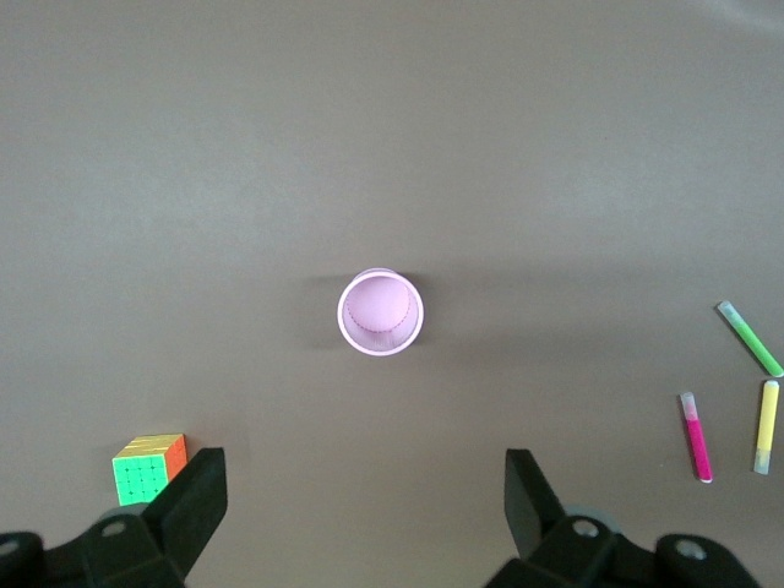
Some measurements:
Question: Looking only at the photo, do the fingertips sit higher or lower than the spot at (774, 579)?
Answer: higher

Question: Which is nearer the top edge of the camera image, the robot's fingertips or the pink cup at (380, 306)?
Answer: the pink cup at (380, 306)

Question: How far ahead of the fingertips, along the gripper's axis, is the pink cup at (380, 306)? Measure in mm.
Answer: 429 millimeters

